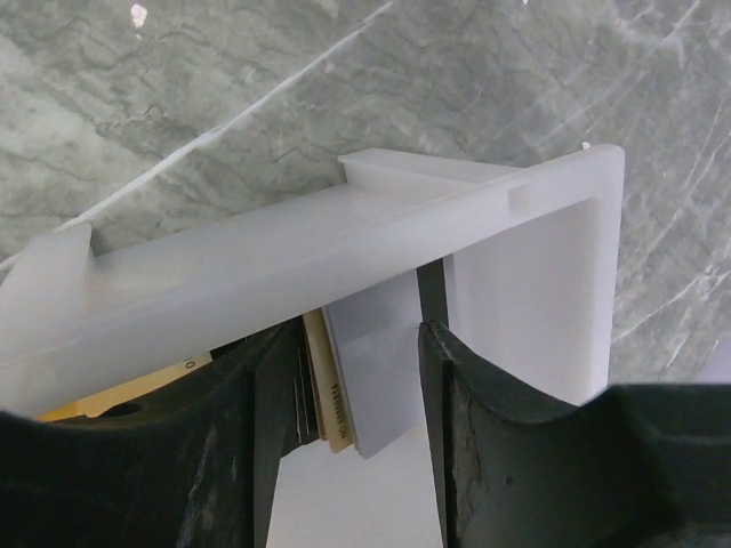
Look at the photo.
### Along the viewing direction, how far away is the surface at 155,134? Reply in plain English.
Somewhere near 0.126 m.

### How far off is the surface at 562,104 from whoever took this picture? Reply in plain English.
The depth is 0.200 m.

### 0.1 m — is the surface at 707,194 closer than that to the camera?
no

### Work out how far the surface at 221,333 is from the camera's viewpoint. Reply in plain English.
About 0.083 m from the camera.

